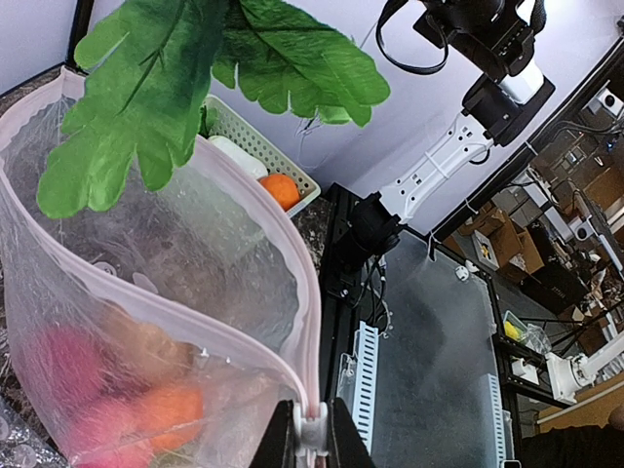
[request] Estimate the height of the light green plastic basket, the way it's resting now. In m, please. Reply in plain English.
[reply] As it sits, the light green plastic basket is 0.072 metres tall.
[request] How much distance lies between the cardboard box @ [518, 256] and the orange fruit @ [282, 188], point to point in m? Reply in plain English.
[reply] The real-world distance between the cardboard box @ [518, 256] and the orange fruit @ [282, 188] is approximately 3.116 metres.
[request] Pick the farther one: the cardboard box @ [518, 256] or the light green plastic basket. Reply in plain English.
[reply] Between the light green plastic basket and the cardboard box @ [518, 256], the one that lies farther from the camera is the cardboard box.
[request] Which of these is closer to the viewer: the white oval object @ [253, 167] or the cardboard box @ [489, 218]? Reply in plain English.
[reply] Comparing how far the white oval object @ [253, 167] and the cardboard box @ [489, 218] are from the camera, the nearer is the white oval object.
